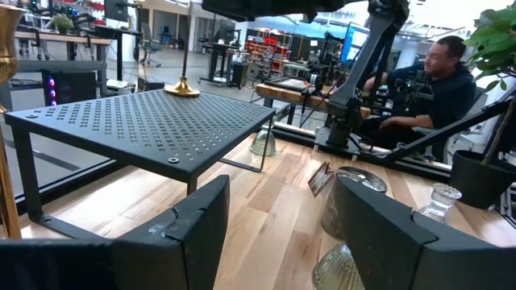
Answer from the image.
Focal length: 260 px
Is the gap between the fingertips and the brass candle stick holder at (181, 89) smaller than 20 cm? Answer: No.
